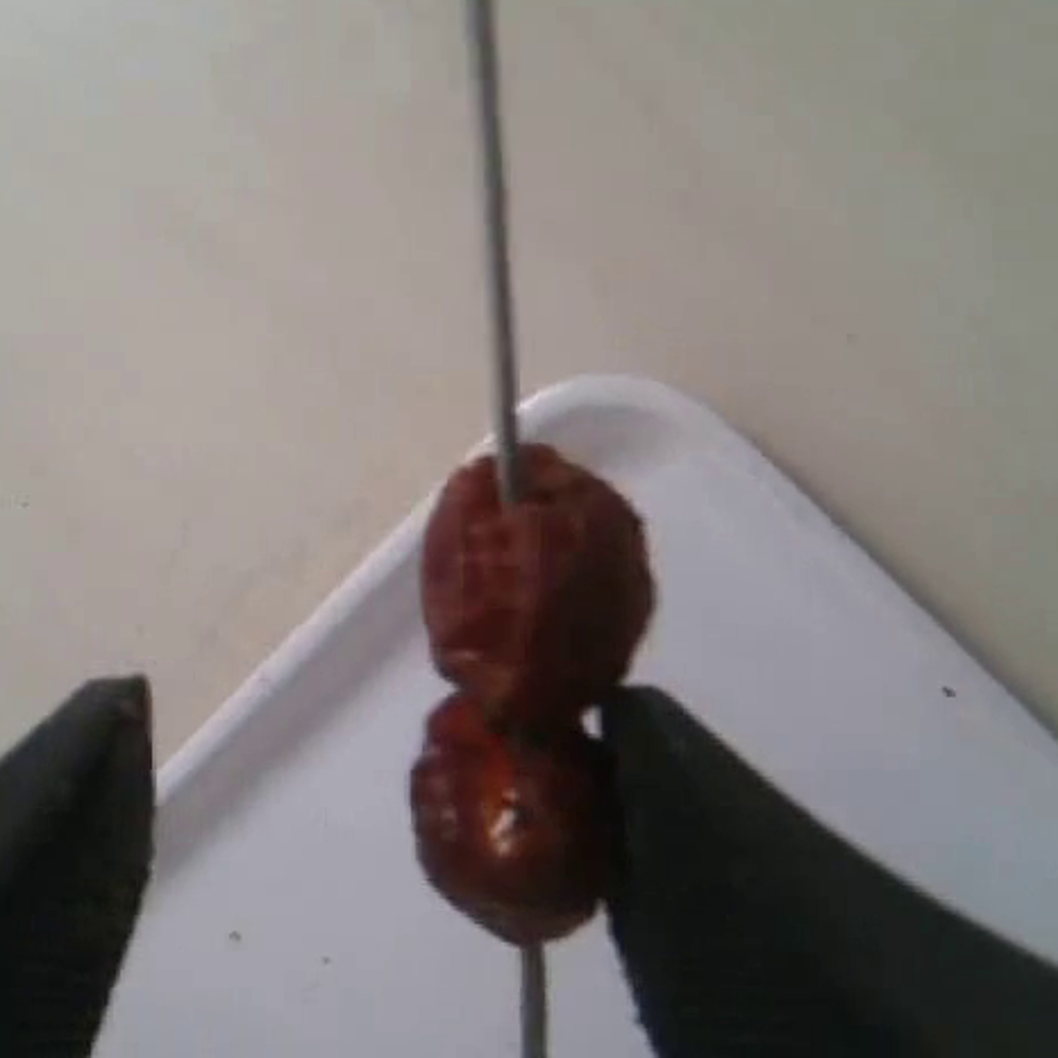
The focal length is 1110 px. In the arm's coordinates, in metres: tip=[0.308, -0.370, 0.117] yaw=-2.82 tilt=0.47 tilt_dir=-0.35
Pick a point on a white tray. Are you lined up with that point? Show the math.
White tray: at (296, 936)
Going straight down, the gripper lands at: (391, 758)
Error right in the image: about -0.072 m
Error up in the image: about -0.093 m
Image right, in the arm's axes = (cos(yaw), sin(yaw)) = (cos(-2.82), sin(-2.82)) = (-0.949, -0.316)
Image up, in the arm's axes = (-sin(yaw), cos(yaw)) = (0.316, -0.949)
Move = error right * image right + error up * image up = -0.072 * (-0.949, -0.316) + (-0.093) * (0.316, -0.949) = (0.039, 0.111) m
Goal = tip + move = (0.308, -0.370) + (0.039, 0.111) = (0.347, -0.259) m
Length of the move = sqrt(0.039^2 + 0.111^2) = 0.118 m
Lined up (within 0.02 m)? 0.118 >= 0.02, so no
